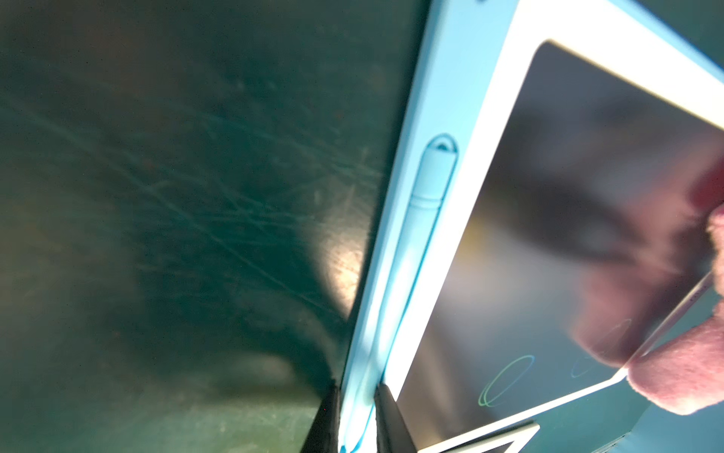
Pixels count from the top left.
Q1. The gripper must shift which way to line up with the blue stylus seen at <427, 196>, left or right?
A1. I'm going with right.

